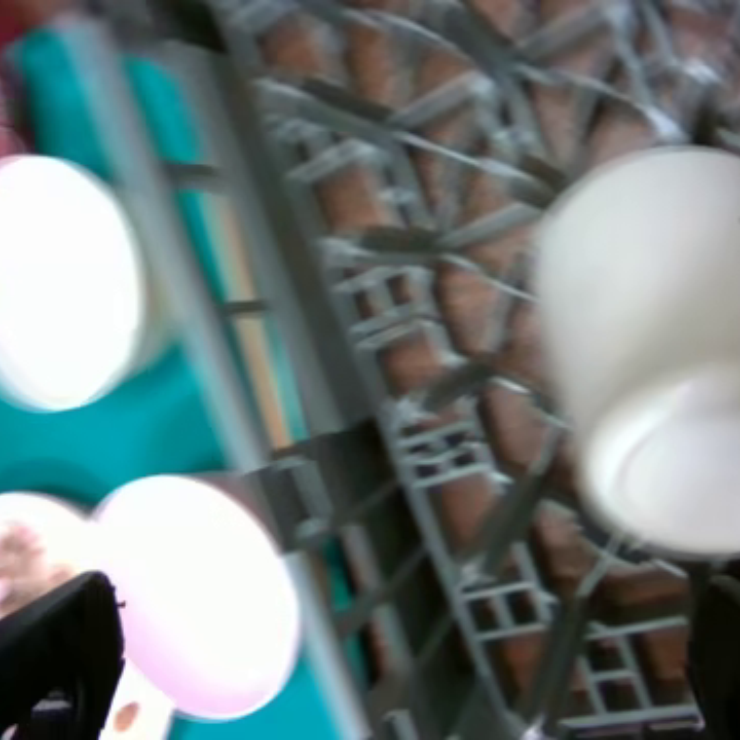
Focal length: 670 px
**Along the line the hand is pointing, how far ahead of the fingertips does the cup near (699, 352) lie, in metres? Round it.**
around 0.04 m

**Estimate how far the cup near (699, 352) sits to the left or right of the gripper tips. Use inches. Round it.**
2 in to the right

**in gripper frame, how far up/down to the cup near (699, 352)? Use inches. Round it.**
1 in up

